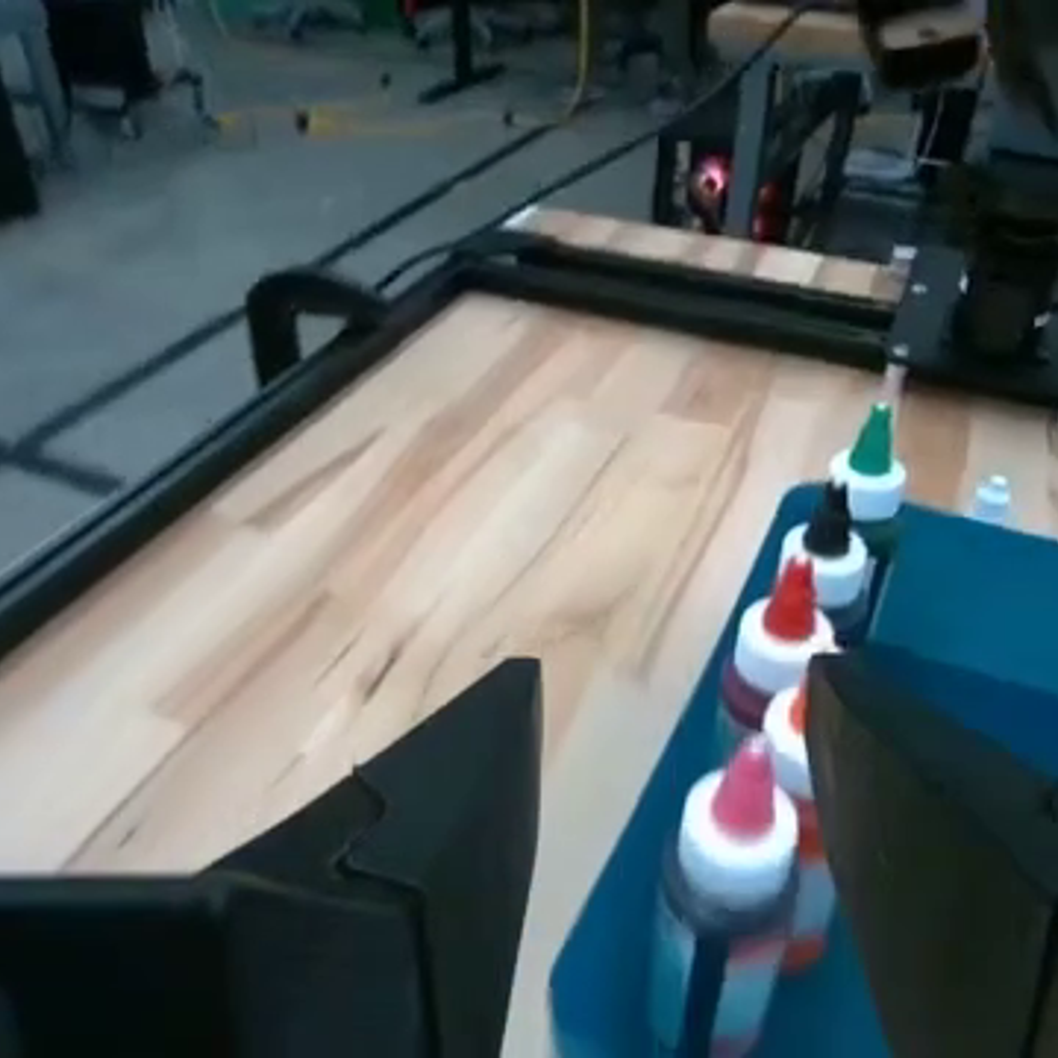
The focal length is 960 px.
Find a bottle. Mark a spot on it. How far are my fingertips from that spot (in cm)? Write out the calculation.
Where the fingertips would meet: at (682, 704), depth ≈ 11.0 cm
Bottle: at (727, 886), depth ≈ 21.8 cm
Forward = object depth - fingertip depth = 21.8 - 11.0 = 10.8 cm
Right of the fingertips ≈ 2.1 cm
Down from the fingertips ≈ 6.1 cm
Distance = √(forward² + right² + down²) = √(10.8² + 2.1² + 6.1²) = 12.6 cm
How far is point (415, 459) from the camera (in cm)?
51.7
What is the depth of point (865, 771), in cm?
8.6
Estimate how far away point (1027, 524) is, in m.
0.49
